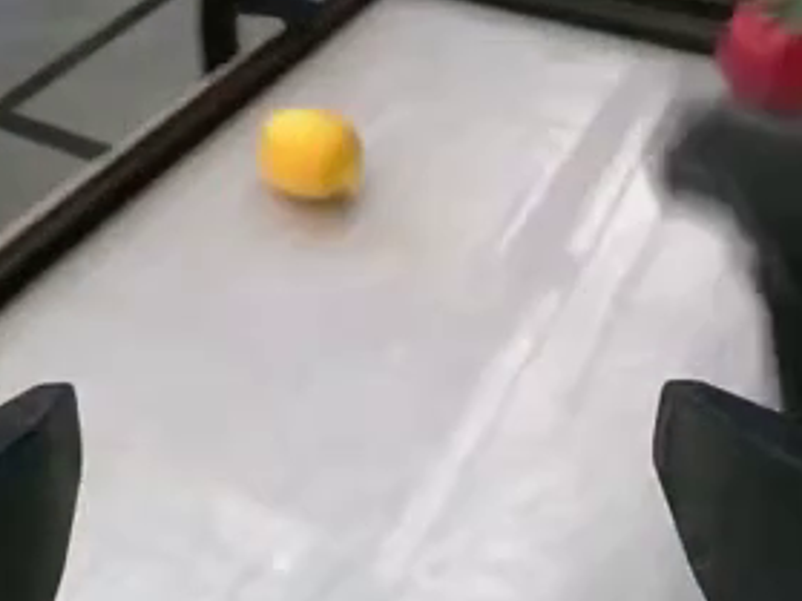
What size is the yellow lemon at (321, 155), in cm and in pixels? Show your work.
Real size ≈ 5.8 cm
Edges: (260, 155), (360, 155)
Size in the image = 360 - 260 = 100 px
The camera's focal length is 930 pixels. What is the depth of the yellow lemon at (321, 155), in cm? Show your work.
Distance from the camera = focal length * real size / size in the image = 930 * 5.8 / 100 = 53.9 cm
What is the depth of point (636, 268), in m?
0.49
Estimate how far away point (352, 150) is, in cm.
52.5
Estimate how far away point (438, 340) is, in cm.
46.0
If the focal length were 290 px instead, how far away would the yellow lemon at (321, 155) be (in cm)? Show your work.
Distance from the camera = focal length * real size / size in the image = 290 * 5.8 / 100 = 16.8 cm
